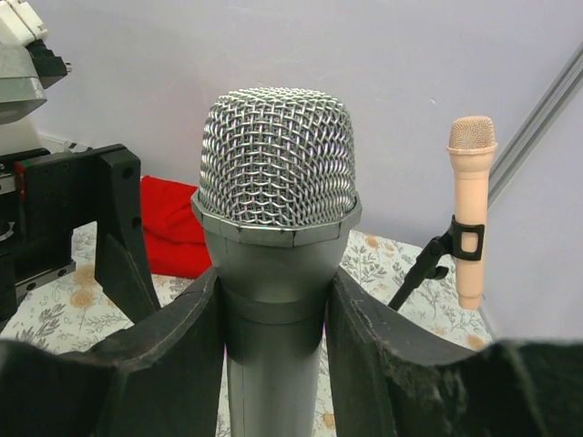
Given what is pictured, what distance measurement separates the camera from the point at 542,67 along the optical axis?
2.185 ft

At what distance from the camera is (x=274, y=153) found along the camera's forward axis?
9.5 centimetres

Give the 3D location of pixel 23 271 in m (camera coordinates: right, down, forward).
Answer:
(-0.161, 0.032, 0.228)

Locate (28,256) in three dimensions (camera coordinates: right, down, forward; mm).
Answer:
(-157, 23, 228)

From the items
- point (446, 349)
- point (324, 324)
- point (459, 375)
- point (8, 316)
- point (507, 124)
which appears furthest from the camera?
point (507, 124)

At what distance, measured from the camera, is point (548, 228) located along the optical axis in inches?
25.62

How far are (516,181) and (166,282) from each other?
645 mm

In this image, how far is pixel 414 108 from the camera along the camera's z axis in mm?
703

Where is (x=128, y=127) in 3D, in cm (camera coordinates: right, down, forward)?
(-29.7, -16.5, 70.9)

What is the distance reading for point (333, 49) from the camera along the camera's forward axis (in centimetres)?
64.2

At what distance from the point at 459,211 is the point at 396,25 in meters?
0.339

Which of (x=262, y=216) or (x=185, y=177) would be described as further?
(x=185, y=177)

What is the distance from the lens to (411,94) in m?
0.687

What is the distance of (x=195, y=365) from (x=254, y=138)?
0.054 meters

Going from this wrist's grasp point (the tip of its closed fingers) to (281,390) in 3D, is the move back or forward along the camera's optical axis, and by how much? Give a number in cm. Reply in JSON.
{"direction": "back", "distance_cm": 2.1}

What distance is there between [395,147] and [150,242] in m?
0.469

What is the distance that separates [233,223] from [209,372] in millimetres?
38

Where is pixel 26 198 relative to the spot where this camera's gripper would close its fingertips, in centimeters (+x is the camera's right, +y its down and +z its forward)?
(-12.7, -3.0, 4.3)

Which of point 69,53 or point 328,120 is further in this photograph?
point 69,53

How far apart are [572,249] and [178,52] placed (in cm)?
68.7

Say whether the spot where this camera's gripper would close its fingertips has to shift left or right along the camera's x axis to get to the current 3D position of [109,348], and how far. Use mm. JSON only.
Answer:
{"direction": "left", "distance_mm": 27}

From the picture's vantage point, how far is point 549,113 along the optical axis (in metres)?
0.688

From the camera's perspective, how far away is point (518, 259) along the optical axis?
0.695 m

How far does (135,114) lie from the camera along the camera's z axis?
69.5 centimetres

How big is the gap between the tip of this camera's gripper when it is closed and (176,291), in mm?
424

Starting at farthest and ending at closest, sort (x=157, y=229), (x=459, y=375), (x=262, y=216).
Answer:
(x=157, y=229) → (x=262, y=216) → (x=459, y=375)

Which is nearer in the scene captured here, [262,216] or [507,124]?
[262,216]
